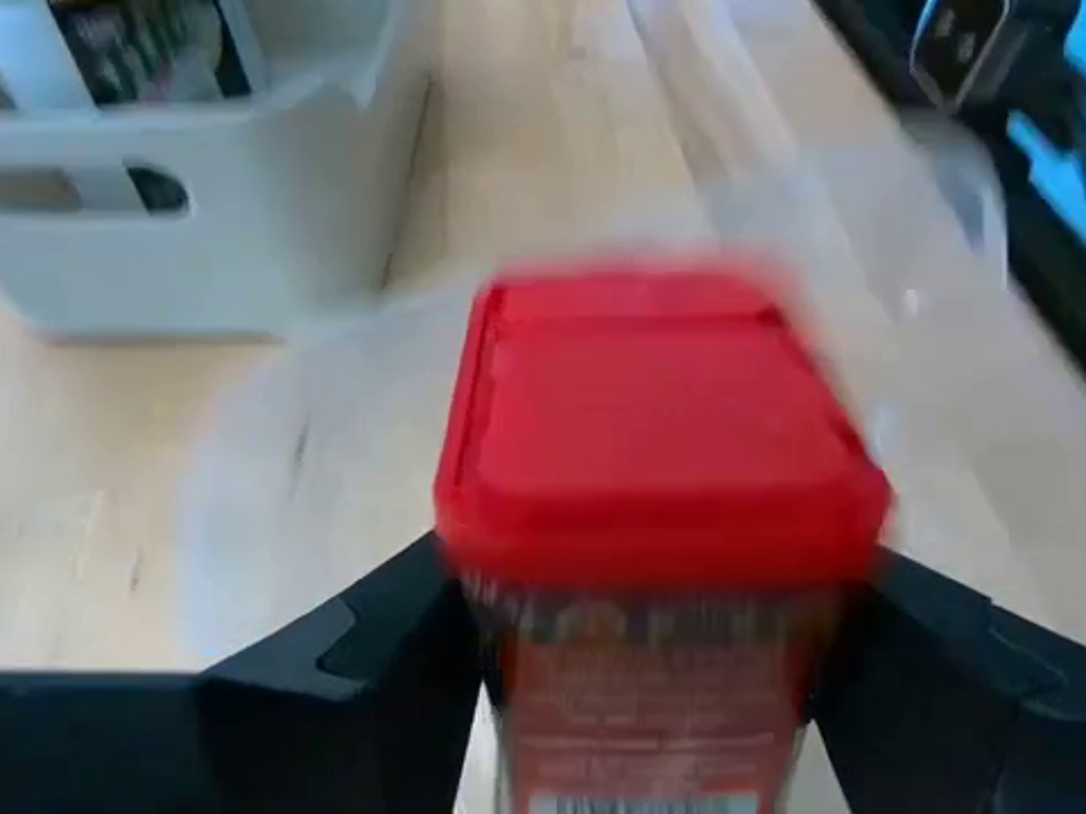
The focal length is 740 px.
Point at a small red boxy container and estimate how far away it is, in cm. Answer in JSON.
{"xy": [661, 489], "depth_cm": 6.8}
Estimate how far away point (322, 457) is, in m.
0.21
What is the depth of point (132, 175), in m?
0.18
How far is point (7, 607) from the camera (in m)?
0.18
